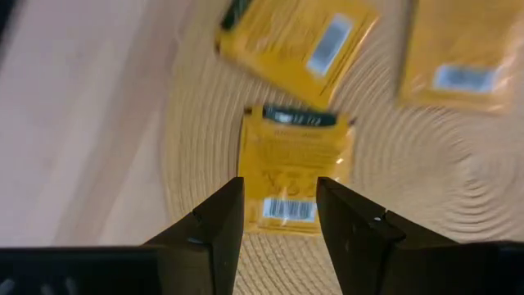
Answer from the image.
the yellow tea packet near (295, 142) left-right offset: right 1.0 cm
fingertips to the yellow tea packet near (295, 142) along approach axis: 4.8 cm
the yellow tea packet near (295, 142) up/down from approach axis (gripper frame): up 0.4 cm
